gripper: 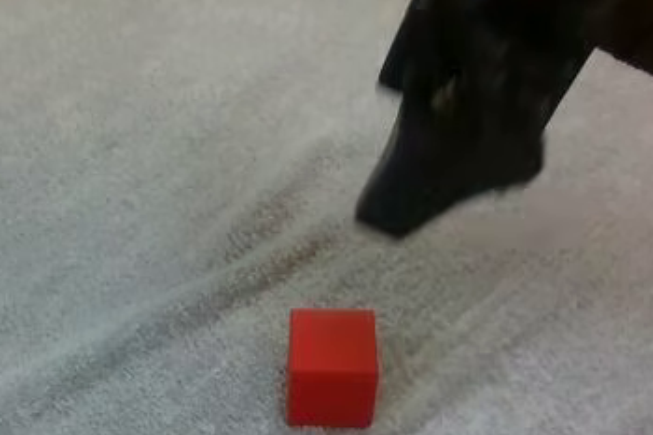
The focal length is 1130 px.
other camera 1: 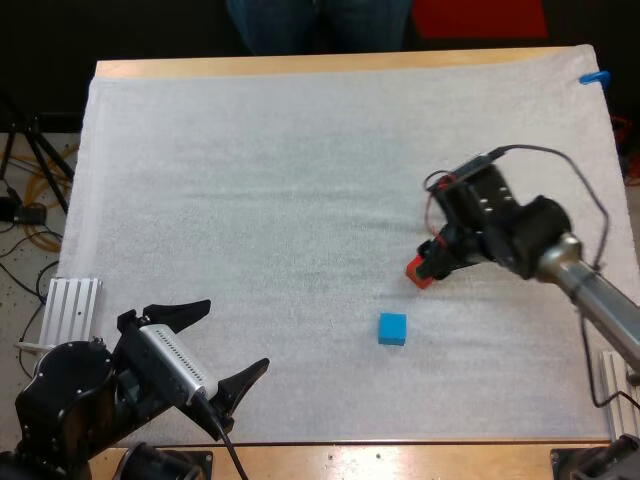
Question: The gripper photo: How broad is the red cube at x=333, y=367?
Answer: Just about 1.7 inches.

